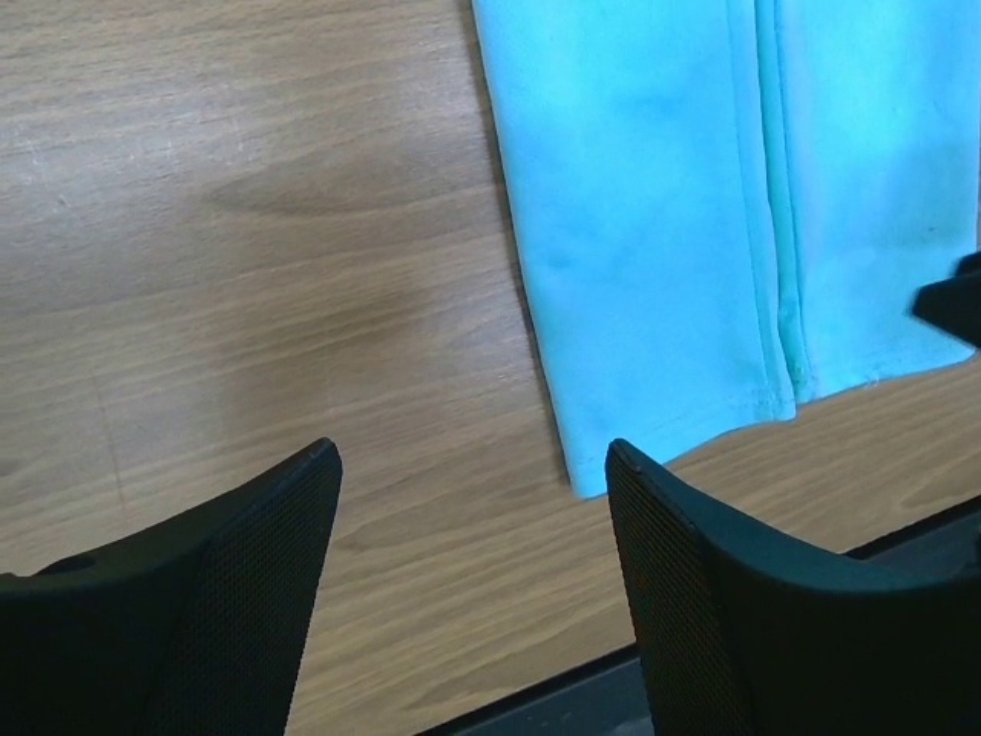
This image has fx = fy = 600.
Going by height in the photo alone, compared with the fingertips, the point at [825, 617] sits lower.
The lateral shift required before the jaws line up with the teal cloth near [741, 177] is 4 in to the right.
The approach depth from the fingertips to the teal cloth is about 6 in.
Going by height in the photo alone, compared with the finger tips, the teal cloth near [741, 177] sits higher.
